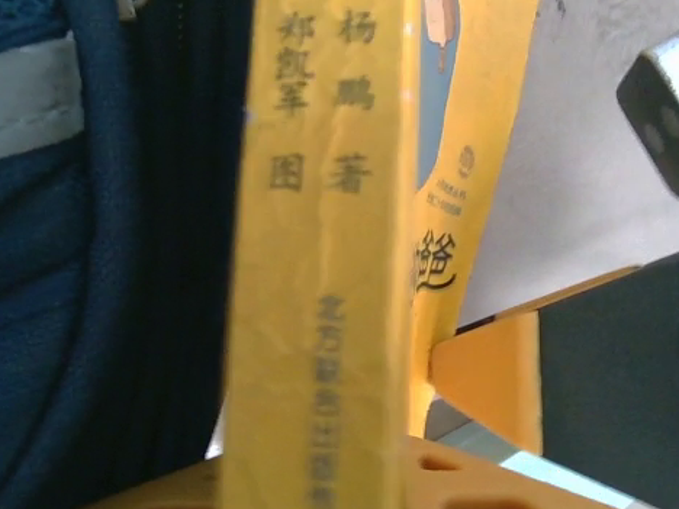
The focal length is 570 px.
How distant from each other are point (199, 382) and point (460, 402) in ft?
0.30

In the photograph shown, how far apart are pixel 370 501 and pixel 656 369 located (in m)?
0.11

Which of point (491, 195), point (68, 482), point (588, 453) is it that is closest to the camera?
point (68, 482)

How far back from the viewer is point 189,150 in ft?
0.28

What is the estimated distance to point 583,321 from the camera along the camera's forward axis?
0.14 metres

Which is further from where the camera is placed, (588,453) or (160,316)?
(588,453)

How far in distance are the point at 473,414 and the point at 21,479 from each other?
116 millimetres

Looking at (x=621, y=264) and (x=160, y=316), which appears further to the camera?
(x=621, y=264)

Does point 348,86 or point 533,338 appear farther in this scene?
point 533,338

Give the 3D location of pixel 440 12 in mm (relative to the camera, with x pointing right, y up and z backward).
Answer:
(25, 60, -141)

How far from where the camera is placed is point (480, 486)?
74mm

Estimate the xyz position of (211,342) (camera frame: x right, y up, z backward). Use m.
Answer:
(-0.021, -0.014, -0.092)

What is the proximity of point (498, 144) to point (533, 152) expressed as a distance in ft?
0.15

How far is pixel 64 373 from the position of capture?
70mm

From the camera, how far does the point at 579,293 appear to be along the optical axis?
0.14m

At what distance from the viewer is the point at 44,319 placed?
0.07m

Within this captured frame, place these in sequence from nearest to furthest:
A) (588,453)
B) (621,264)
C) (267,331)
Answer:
(267,331), (588,453), (621,264)

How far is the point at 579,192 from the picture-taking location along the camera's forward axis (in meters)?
0.24

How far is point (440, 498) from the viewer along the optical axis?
70 mm

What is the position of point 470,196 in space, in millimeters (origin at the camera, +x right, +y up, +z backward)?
(39, 17, -172)

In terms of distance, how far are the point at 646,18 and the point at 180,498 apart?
0.934 ft

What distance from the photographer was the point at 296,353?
0.05m

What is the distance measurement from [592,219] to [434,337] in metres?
0.12
